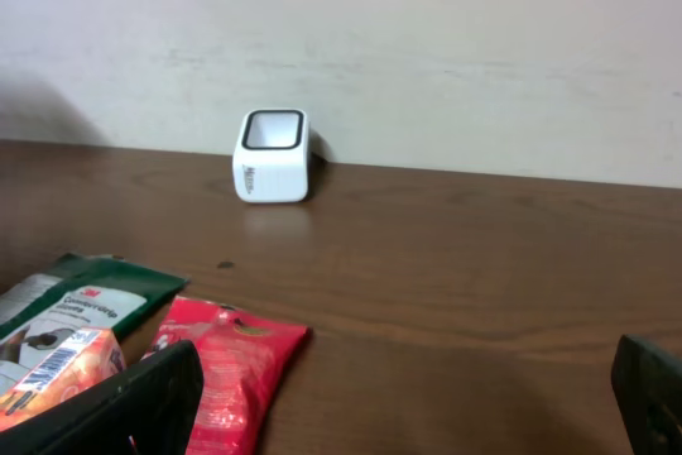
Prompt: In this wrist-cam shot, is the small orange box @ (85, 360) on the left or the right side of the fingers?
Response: left

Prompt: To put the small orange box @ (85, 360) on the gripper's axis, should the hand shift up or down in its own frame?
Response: down

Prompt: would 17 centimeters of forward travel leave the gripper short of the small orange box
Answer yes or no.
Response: no

